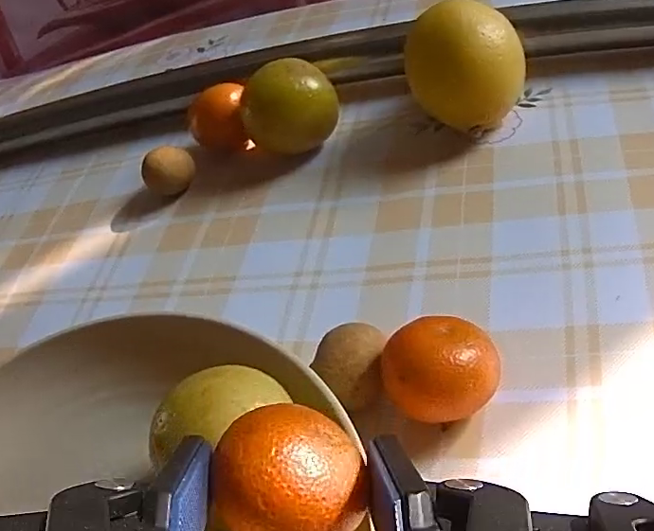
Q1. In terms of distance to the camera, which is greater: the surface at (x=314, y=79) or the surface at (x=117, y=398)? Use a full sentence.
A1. Measured from the camera, the farther of the surface at (x=314, y=79) and the surface at (x=117, y=398) is the surface at (x=314, y=79).

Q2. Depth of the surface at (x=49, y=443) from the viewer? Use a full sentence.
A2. The surface at (x=49, y=443) has a depth from the camera of 9.7 inches.

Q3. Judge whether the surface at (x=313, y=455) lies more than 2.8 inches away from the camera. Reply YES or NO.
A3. YES

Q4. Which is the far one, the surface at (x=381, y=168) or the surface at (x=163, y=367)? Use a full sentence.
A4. In terms of distance to the camera, between the surface at (x=381, y=168) and the surface at (x=163, y=367) the larger belongs to the surface at (x=381, y=168).

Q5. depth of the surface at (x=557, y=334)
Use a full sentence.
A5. From the viewpoint of this photo, the surface at (x=557, y=334) is 8.9 inches away.

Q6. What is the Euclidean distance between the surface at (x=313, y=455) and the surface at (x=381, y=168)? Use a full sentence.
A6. The distance of the surface at (x=313, y=455) from the surface at (x=381, y=168) is about 8.2 inches.

